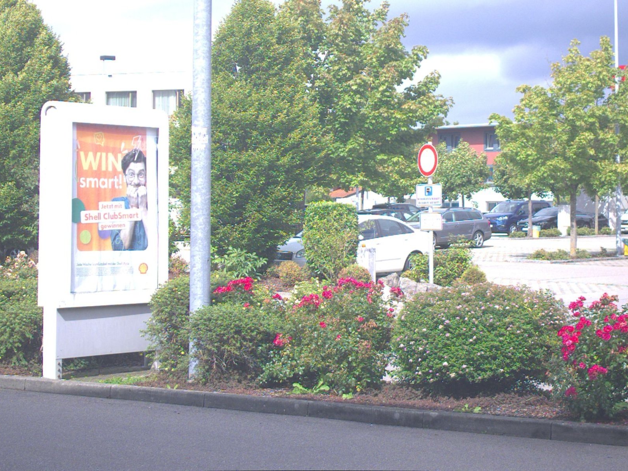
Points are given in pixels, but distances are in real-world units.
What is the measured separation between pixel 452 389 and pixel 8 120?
2375 cm

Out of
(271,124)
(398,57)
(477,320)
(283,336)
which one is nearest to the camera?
(477,320)

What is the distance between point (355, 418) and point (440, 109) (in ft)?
73.6

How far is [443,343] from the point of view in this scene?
10.3m

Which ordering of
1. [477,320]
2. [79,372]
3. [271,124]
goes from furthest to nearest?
[271,124] > [79,372] > [477,320]

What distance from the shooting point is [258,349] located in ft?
38.1

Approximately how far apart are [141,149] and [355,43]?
17.7 m

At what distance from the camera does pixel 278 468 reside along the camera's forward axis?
8359mm

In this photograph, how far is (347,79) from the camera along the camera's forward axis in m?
30.5

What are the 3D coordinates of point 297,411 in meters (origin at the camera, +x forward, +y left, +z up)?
(10.46, 0.13, -1.36)

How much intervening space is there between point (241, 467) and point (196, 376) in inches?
147

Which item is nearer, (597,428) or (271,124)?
(597,428)

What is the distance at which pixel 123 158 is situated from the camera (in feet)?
44.3

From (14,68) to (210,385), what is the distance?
75.0 feet

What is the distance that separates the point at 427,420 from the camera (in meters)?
9.86

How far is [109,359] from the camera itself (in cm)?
1450

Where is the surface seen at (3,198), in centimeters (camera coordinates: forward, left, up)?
(3211, 743, 88)

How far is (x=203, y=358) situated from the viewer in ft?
38.5

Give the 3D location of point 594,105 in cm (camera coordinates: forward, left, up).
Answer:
(3846, -801, 369)

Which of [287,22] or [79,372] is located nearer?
[79,372]

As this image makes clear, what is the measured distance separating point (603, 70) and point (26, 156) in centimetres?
1705

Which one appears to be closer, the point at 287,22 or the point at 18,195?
the point at 287,22

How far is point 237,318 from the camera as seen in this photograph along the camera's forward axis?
11565mm
